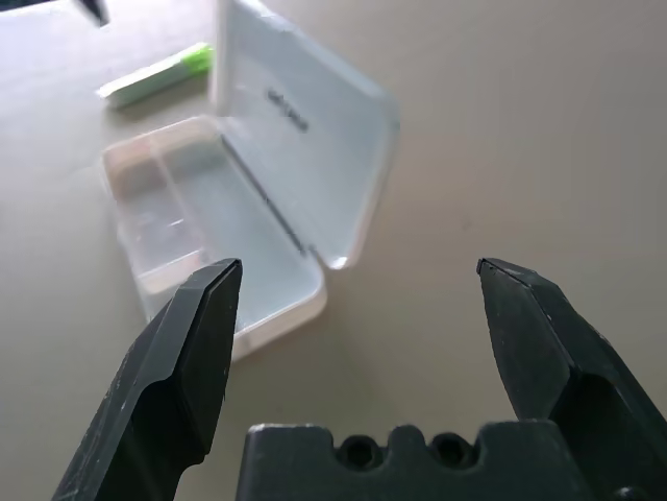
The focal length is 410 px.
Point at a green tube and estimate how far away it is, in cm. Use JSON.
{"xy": [157, 76], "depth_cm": 38.3}
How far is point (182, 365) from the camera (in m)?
0.079
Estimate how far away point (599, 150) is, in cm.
27.2
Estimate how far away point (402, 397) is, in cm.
17.7
